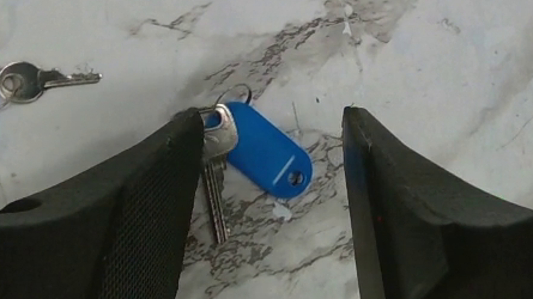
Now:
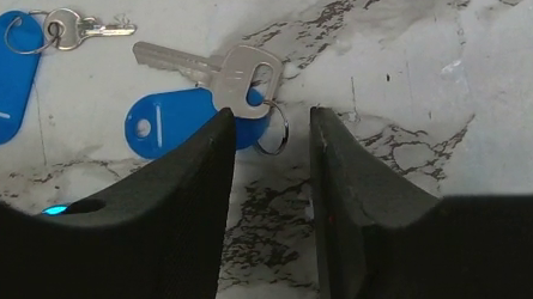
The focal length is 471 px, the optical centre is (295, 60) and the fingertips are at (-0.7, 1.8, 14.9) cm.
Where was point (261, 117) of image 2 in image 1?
[236, 143]
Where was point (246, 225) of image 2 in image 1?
[228, 235]
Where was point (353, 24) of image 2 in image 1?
[289, 61]
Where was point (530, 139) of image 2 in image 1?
[406, 131]
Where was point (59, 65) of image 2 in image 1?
[16, 120]
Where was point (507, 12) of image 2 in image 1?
[383, 47]
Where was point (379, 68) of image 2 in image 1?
[310, 93]
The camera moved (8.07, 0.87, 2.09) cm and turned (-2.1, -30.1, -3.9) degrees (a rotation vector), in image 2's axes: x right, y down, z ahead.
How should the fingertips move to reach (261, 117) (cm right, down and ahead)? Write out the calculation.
Same point in image 1: (236, 143)
Lens distortion: small
Without the rotation = (236, 143) rotated by (2.1, 30.1, 3.9) degrees = (488, 135)
Shift in x = 488 - 261 = 227 px
Pixels from centre = 488 - 295 = 193 px
Depth = (focal length * move right - pixels from centre * move ahead) / shift = (471 * 8.07 - 193 * 2.09) / 227 = (3800.97 - 403.37) / 227 = 3397.6 / 227 = 15.0 cm
Right of the camera = (x - centre x) * depth / focal length = (261 - 295) * 15.0 / 471 = -1.1 cm
Down from the camera = (y - centre y) * depth / focal length = (117 - 60) * 15.0 / 471 = 1.8 cm
From the fingertips = (right, down, depth) - fingertips = (-1.1, 1.8, 15.0) - (-0.7, 1.8, 14.9) = (-0.4, 0.0, 0.1) cm
Is that point where the fingertips would close? yes
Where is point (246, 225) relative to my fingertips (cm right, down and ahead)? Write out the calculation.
Same point in image 1: (228, 235)
Lens distortion: small
Without the rotation = (228, 235) rotated by (2.1, 30.1, 3.9) degrees = (472, 229)
Shift in x = 472 - 246 = 226 px
Pixels from centre = 472 - 295 = 177 px
Depth = (focal length * move right - pixels from centre * move ahead) / shift = (471 * 8.07 - 177 * 2.09) / 226 = (3800.97 - 369.93) / 226 = 3431.04 / 226 = 15.2 cm
Right of the camera = (x - centre x) * depth / focal length = (246 - 295) * 15.2 / 471 = -1.6 cm
Down from the camera = (y - centre y) * depth / focal length = (225 - 60) * 15.2 / 471 = 5.3 cm
From the fingertips = (right, down, depth) - fingertips = (-1.6, 5.3, 15.2) - (-0.7, 1.8, 14.9) = (-0.9, 3.5, 0.3) cm
Is that point where the fingertips would close? no
